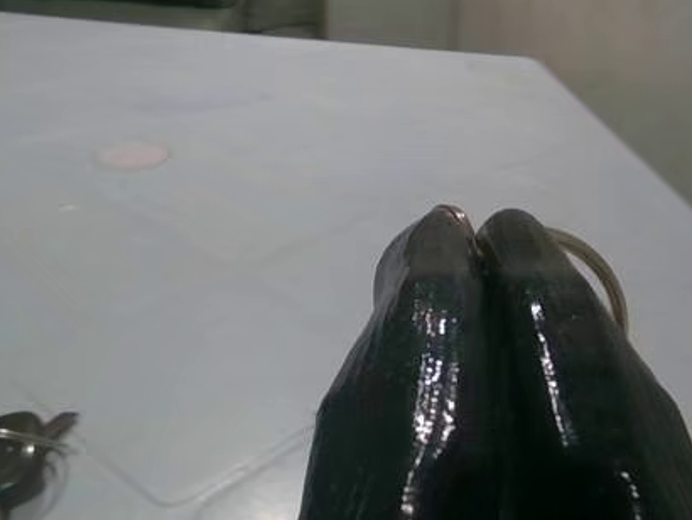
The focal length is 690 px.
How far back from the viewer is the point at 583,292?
0.238 feet

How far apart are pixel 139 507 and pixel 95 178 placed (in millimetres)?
252

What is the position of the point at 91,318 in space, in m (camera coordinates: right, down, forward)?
(-0.108, 0.024, 0.307)

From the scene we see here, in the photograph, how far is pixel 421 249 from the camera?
0.085m

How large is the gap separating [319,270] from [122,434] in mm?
129

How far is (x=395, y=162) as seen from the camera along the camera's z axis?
18.74 inches

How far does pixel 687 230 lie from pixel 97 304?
33.7 cm

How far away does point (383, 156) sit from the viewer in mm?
484

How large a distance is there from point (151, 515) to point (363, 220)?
213 mm

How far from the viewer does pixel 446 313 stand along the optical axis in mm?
70

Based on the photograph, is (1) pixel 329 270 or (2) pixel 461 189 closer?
(1) pixel 329 270

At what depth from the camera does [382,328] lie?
7.0cm

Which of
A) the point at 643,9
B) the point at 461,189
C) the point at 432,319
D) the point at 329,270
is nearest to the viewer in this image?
the point at 432,319

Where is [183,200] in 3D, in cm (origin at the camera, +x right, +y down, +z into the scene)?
(-9.4, -3.6, 40.8)

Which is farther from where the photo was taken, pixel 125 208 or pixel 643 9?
pixel 643 9

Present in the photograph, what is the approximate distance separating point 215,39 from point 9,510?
761mm

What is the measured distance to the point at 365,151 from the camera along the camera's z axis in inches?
19.34

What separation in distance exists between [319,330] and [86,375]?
0.308ft

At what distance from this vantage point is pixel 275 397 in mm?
270

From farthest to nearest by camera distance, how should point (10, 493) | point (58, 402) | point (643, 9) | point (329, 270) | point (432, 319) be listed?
point (643, 9), point (329, 270), point (58, 402), point (10, 493), point (432, 319)

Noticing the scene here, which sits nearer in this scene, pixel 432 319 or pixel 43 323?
pixel 432 319

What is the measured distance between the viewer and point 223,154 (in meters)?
0.468

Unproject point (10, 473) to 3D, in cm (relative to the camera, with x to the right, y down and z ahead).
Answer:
(-9.8, 6.2, 21.6)
